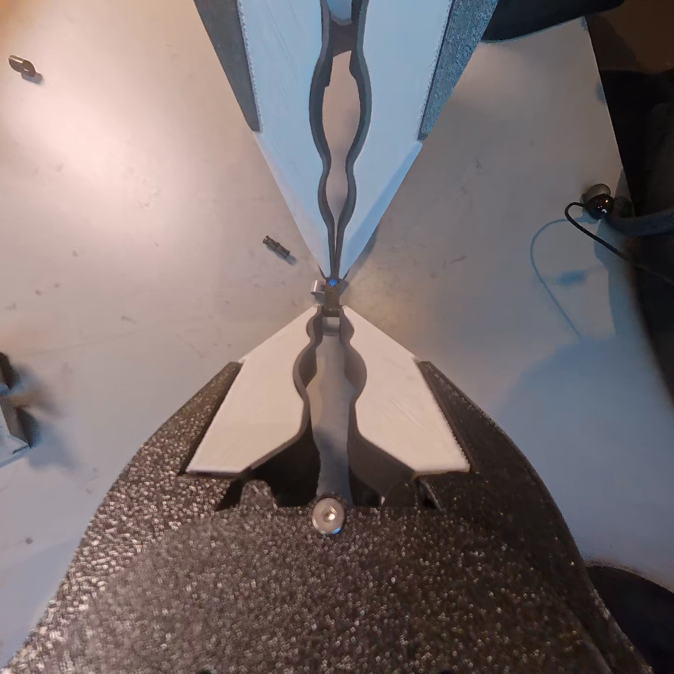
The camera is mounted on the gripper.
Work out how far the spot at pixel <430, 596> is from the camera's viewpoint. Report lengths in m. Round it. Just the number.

0.04

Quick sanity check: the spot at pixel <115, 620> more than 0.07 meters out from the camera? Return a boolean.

false

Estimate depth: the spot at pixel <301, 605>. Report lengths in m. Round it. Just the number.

0.04

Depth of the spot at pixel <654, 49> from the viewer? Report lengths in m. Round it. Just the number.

0.26

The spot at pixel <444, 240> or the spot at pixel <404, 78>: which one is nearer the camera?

spot at pixel <404, 78>

